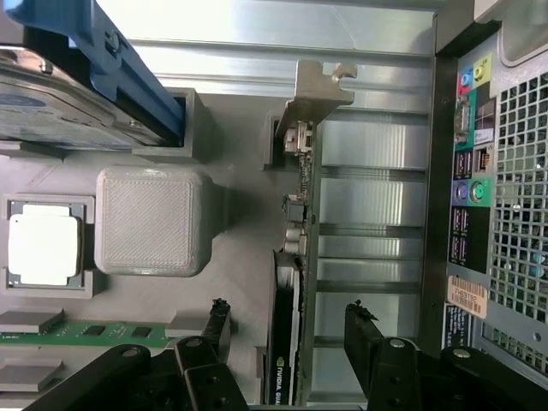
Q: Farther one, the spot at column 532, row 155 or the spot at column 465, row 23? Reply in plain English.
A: The spot at column 465, row 23 is the farther one.
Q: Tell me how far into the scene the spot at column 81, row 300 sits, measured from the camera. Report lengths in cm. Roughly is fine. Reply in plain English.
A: Depth: 22 centimeters.
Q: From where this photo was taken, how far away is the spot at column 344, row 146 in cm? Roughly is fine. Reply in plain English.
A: Somewhere near 23 centimeters.
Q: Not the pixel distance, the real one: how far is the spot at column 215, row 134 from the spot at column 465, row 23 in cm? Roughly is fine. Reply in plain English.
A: They're about 16 centimeters apart.
